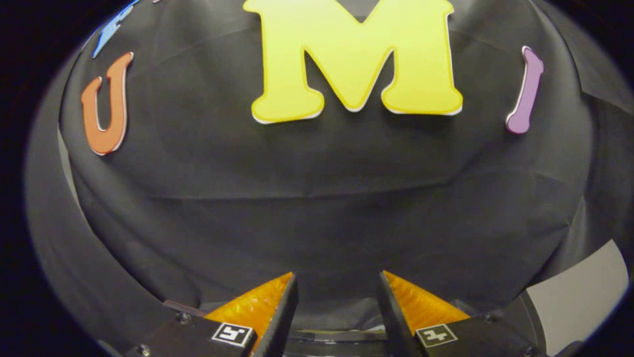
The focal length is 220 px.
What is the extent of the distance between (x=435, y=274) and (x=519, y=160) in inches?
20.00

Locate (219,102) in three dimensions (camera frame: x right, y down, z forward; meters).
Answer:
(-0.187, -0.167, 0.357)

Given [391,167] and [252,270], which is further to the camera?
[252,270]

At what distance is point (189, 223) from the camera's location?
49.2 centimetres

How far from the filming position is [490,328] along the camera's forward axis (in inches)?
1.78

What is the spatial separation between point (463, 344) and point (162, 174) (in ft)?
1.90

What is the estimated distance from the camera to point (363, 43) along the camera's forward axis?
0.30 metres

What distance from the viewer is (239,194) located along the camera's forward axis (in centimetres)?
45.0

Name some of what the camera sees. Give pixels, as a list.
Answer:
- grey panel [578,306]

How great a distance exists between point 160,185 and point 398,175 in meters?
0.56

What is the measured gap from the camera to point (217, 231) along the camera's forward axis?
19.78 inches

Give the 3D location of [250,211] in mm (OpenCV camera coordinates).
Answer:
(-153, 82, 470)

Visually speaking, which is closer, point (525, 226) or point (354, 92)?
point (354, 92)

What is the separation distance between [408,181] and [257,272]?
51.9 cm

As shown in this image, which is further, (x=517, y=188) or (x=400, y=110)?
(x=517, y=188)

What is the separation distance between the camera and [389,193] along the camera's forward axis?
450 mm

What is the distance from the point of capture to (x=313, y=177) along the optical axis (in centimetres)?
43.1

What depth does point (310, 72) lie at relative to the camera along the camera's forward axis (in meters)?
0.33
